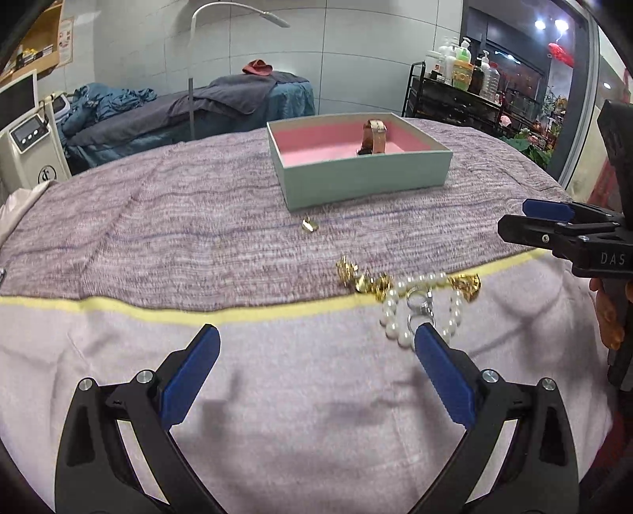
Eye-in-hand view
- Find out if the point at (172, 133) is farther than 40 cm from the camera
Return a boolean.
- True
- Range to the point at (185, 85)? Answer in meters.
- 1.213 m.
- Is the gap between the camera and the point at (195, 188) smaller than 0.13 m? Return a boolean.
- False
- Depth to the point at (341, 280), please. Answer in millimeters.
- 176 mm.
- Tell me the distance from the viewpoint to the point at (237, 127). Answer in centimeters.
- 74.2 cm.
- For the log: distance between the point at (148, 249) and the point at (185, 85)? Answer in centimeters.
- 174.2 cm.
